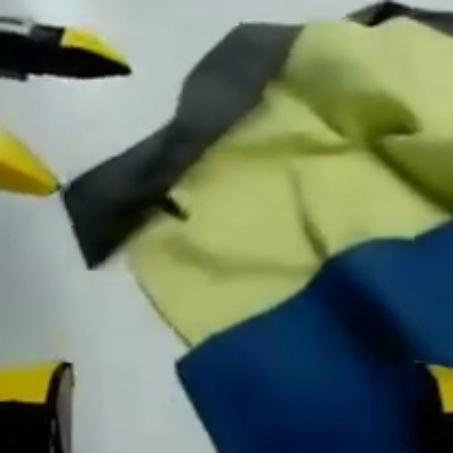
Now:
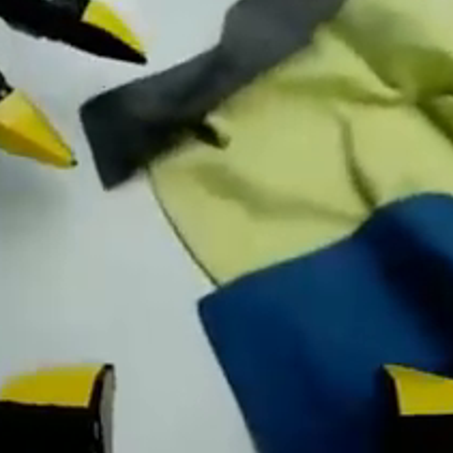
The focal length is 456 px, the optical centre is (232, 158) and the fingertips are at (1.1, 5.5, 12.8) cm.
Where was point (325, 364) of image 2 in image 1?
[290, 408]
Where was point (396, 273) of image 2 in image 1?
[348, 320]
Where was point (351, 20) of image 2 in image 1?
[296, 73]
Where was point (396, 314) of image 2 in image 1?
[348, 357]
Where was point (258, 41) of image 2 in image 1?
[212, 108]
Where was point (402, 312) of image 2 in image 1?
[354, 354]
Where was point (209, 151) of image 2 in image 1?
[174, 224]
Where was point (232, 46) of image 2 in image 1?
[188, 116]
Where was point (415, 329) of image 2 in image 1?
[367, 369]
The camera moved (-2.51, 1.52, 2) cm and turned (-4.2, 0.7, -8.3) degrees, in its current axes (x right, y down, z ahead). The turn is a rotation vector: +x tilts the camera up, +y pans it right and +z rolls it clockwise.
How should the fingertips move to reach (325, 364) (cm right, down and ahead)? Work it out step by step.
Match in image 1: (290, 408)
Lens distortion: too large to triangulate
Depth by eye: about 13.6 cm
Right of the camera: about 3.0 cm
Down from the camera: about 6.7 cm
From the fingertips = (right, down, depth) - fingertips = (3.0, 6.7, 13.6) - (1.1, 5.5, 12.8) = (1.9, 1.2, 0.8) cm
If I closed now, would that point be between the fingertips? maybe
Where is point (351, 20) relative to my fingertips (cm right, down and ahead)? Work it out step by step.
Match in image 1: (296, 73)
Lens distortion: too large to triangulate
Depth by eye: about 25.9 cm
Right of the camera: about 7.1 cm
Down from the camera: about -8.3 cm
From the fingertips = (right, down, depth) - fingertips = (7.1, -8.3, 25.9) - (1.1, 5.5, 12.8) = (6.0, -13.8, 13.1) cm
If I closed now, would that point be between the fingertips? no
